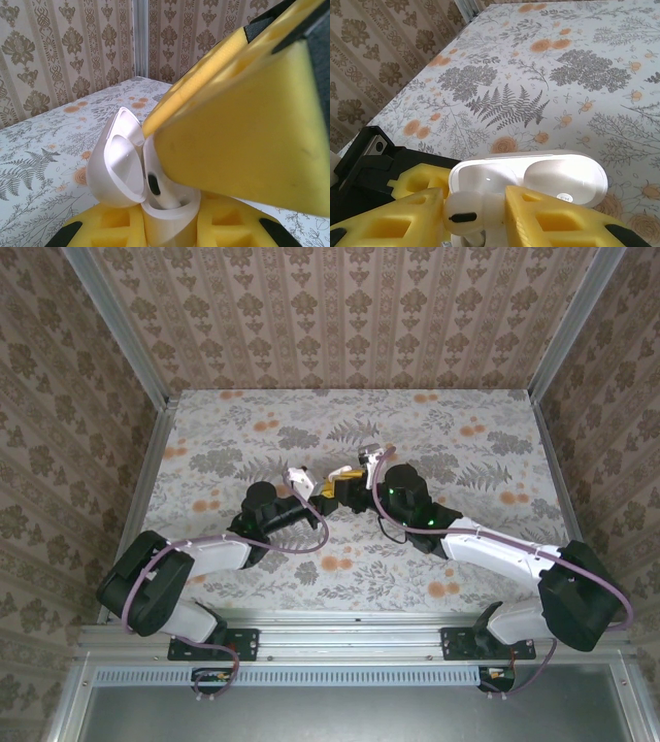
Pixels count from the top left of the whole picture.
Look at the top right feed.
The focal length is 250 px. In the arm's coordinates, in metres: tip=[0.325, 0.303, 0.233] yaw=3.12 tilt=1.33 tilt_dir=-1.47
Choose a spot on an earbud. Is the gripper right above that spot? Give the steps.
Earbud: at (463, 213)
Going straight down, the gripper lands at: (474, 198)
Error right in the picture ≈ -0.001 m
Error up in the picture ≈ -0.009 m
Picture right, in the arm's axes = (cos(yaw), sin(yaw)) = (cos(3.12), sin(3.12)) = (-1.000, 0.022)
Picture up, in the arm's axes = (-sin(yaw), cos(yaw)) = (-0.022, -1.000)
Move = error right · picture right + error up · picture up = -0.001 · (-1.000, 0.022) + (-0.009) · (-0.022, -1.000) = (0.001, 0.009) m
Goal = tip + move = (0.325, 0.303) + (0.001, 0.009) = (0.326, 0.312) m
Length of the move = √(0.001² + 0.009²) = 0.009 m
Lined up (within 0.02 m)? 0.009 < 0.02, so yes
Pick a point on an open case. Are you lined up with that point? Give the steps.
Open case: at (535, 177)
Going straight down, the gripper lands at: (474, 198)
Error right in the picture ≈ 0.022 m
Error up in the picture ≈ 0.006 m
Picture right, in the arm's axes = (cos(yaw), sin(yaw)) = (cos(3.12), sin(3.12)) = (-1.000, 0.022)
Picture up, in the arm's axes = (-sin(yaw), cos(yaw)) = (-0.022, -1.000)
Move = error right · picture right + error up · picture up = 0.022 · (-1.000, 0.022) + 0.006 · (-0.022, -1.000) = (-0.022, -0.006) m
Goal = tip + move = (0.325, 0.303) + (-0.022, -0.006) = (0.303, 0.297) m
Length of the move = √((-0.022)² + (-0.006)²) = 0.023 m
Lined up (within 0.02 m)? 0.023 ≥ 0.02, so no
